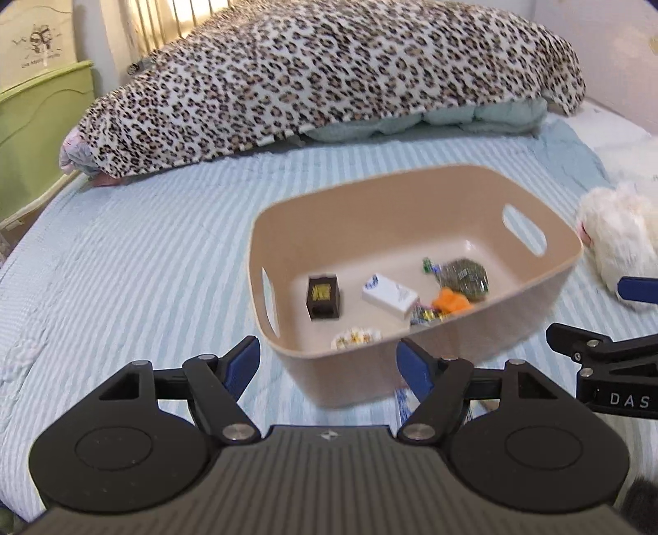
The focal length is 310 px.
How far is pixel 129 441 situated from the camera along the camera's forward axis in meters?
0.048

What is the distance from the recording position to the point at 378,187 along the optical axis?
33.5 centimetres

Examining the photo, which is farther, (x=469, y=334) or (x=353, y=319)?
(x=353, y=319)

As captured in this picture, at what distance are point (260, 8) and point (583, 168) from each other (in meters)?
1.347

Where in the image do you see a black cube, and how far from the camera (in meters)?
(324,297), 0.322 meters

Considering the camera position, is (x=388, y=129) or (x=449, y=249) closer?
(x=449, y=249)

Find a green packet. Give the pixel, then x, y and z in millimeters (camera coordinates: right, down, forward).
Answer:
(465,277), at (151, 10, 322)

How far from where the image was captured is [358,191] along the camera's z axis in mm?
333

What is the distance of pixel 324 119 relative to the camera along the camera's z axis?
0.627 meters

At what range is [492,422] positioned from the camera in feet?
0.188

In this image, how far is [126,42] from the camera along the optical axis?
0.958 metres

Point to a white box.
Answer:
(389,295)

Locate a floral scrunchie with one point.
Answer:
(356, 338)

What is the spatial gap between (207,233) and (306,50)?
435 millimetres

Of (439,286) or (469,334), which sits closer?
(469,334)

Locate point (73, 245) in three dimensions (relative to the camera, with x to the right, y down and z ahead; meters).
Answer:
(-0.571, -0.049, 0.505)

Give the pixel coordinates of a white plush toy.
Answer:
(621, 243)

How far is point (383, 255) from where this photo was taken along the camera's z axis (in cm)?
38.6

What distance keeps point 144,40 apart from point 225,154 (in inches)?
49.98

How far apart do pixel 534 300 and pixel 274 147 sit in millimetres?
646

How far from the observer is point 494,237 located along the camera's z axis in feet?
1.150

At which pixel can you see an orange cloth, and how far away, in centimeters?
[450,301], 29.8 centimeters

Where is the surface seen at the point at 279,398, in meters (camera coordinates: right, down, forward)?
(-0.048, 0.123, 0.268)
